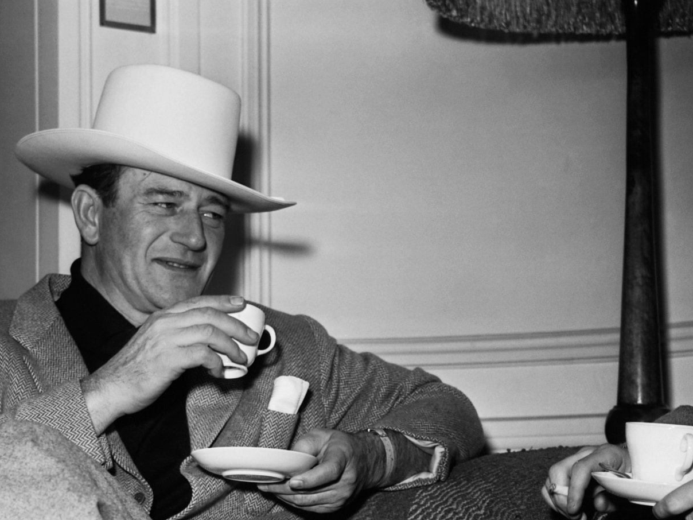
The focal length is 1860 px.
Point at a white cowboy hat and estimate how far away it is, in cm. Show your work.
Position in the image: (153, 135)
Opposite edges: (20, 139), (293, 204)
Size in the image = √((293 − 20)² + (204 − 139)²) = 281 px
True size ≈ 38.4 cm
Distance = focal length × true size / size in the image = 1860 × 38.4 / 281 = 254.2 cm
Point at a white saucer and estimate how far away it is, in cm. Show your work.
Position in the image: (253, 463)
Opposite edges: (195, 461), (312, 465)
Size in the image = √((312 − 195)² + (465 − 461)²) = 117 px
True size ≈ 13.5 cm
Distance = focal length × true size / size in the image = 1860 × 13.5 / 117 = 214.6 cm
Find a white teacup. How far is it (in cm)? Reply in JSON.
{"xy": [668, 451], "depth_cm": 189.9}
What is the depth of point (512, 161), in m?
3.008
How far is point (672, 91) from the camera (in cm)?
293.8
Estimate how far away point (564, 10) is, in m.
2.760
